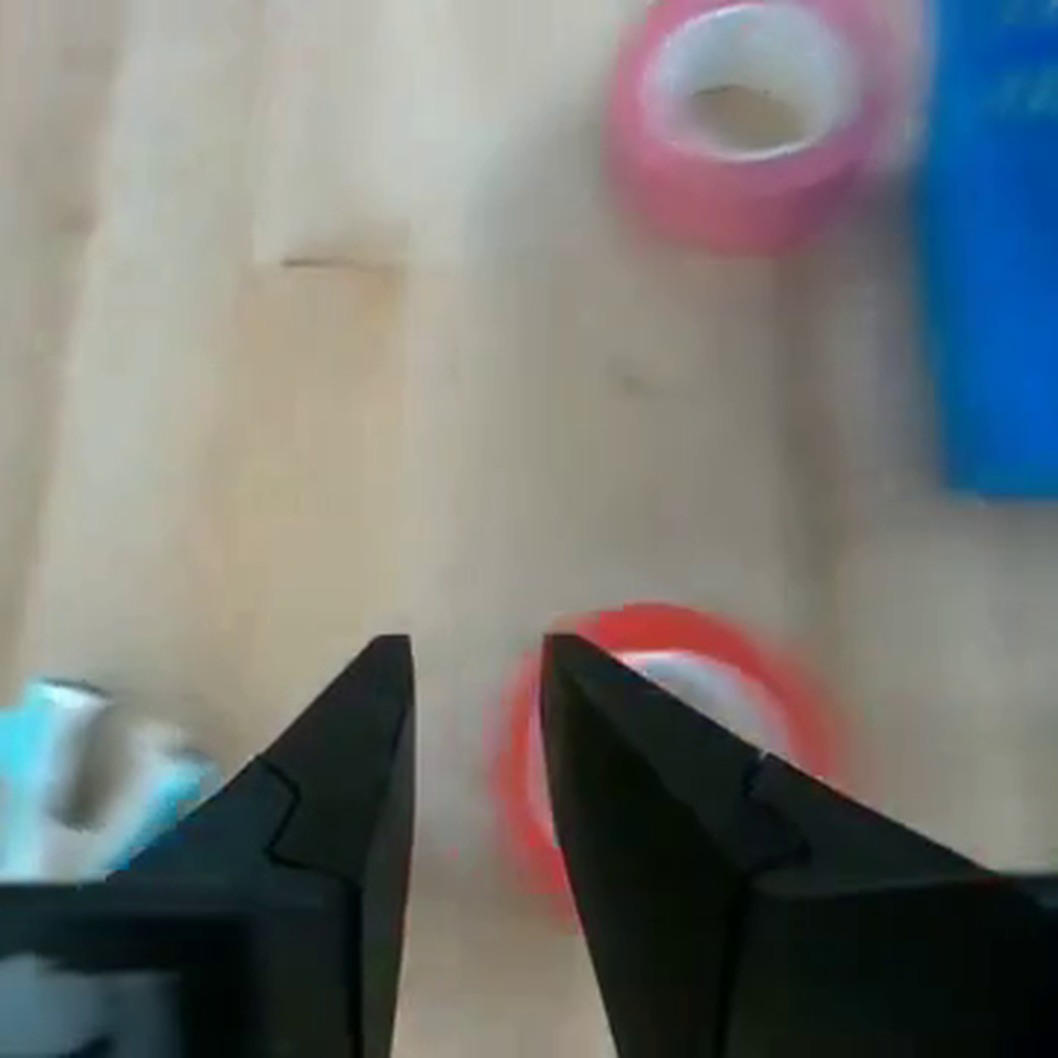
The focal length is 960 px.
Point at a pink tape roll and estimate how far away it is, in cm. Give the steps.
Position in the image: (727, 195)
Edge pixels: (609, 126), (886, 126)
Apparent size = 886 - 609 = 277 px
Real size ≈ 6.0 cm
Distance = focal length * real size / apparent size = 960 * 6.0 / 277 = 20.8 cm
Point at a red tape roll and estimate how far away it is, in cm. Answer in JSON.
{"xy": [689, 650], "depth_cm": 18.6}
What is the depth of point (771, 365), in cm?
22.3
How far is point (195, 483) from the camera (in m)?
0.240
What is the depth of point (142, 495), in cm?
24.1
